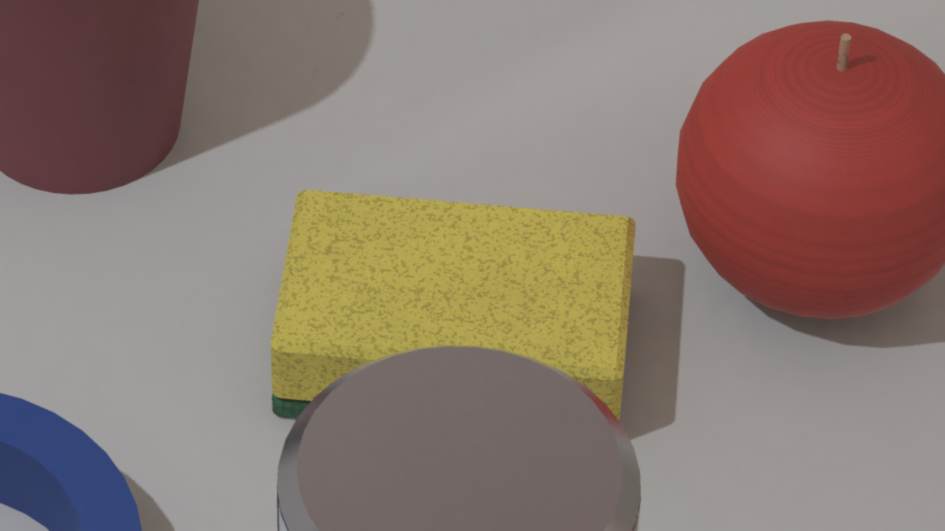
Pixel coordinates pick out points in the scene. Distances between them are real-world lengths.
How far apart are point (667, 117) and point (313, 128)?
0.312ft

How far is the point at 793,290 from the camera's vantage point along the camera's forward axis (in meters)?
0.857

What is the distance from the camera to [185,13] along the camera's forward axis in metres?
0.883

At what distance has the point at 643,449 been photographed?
858 mm

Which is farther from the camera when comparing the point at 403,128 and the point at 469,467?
the point at 403,128

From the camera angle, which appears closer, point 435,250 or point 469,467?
point 469,467

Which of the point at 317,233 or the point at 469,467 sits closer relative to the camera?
the point at 469,467

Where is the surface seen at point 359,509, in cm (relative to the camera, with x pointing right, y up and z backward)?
(-2.3, -4.9, -70.0)

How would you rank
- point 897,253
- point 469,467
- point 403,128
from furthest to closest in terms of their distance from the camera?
point 403,128
point 897,253
point 469,467

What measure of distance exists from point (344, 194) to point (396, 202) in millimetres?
13

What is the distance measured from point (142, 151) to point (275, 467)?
0.345 feet

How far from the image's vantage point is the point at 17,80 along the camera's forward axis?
878mm

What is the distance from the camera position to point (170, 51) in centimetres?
88.8

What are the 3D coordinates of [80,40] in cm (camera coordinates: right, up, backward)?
(-9.7, 5.6, -86.3)

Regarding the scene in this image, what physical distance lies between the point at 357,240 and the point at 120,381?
0.225ft

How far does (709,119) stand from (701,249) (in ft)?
0.115

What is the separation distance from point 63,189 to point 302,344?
0.102 m

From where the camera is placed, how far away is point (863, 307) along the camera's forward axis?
864mm

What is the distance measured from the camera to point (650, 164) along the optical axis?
927 mm

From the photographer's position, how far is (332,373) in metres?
0.847

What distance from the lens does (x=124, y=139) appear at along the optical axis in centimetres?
90.0

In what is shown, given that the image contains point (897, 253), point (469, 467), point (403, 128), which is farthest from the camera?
point (403, 128)

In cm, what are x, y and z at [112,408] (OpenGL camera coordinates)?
(-8.9, -3.5, -86.3)
